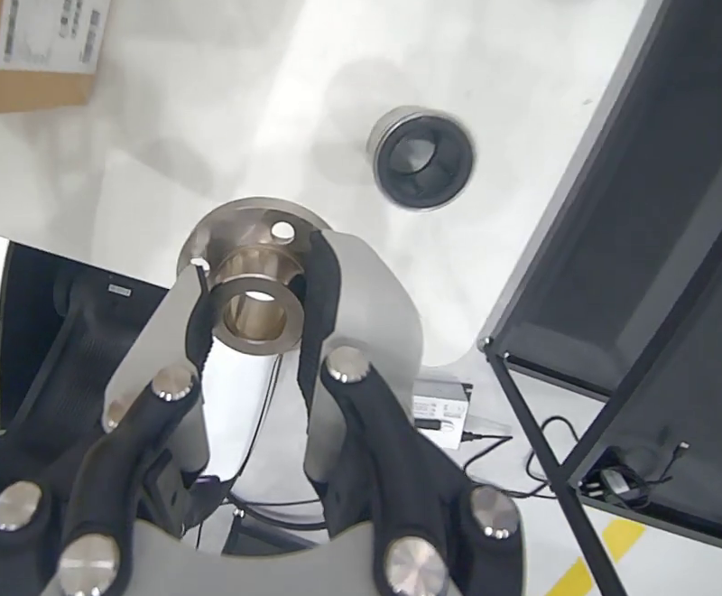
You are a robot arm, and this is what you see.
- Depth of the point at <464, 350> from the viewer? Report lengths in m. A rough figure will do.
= 0.36
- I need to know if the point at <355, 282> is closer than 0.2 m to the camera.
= yes
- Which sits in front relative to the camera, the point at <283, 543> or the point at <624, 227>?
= point at <624, 227>
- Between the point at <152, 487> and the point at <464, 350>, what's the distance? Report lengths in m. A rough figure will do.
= 0.31
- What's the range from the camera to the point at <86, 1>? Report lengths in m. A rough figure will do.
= 0.21
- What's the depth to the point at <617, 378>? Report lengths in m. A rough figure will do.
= 1.03
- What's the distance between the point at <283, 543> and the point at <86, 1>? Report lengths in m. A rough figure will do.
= 1.33
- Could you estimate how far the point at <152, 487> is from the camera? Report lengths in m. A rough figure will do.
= 0.07
